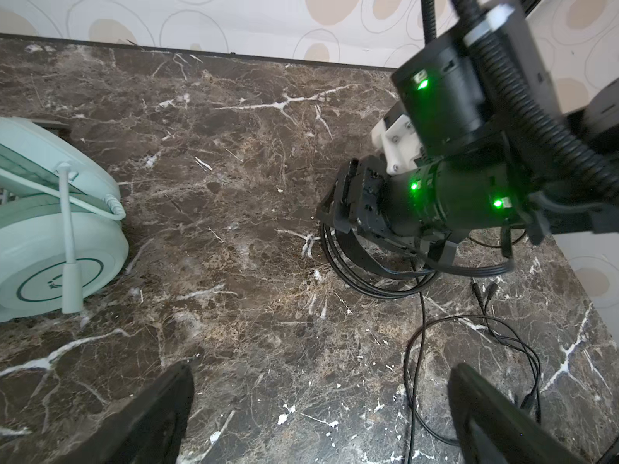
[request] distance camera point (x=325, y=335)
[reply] 30.9cm from the camera.
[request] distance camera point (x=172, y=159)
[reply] 33.6cm from the camera.
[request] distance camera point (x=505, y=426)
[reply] 6.2cm from the camera.
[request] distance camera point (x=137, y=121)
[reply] 34.2cm from the camera.
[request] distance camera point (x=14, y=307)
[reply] 20.1cm from the camera.
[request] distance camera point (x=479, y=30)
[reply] 12.5cm from the camera.
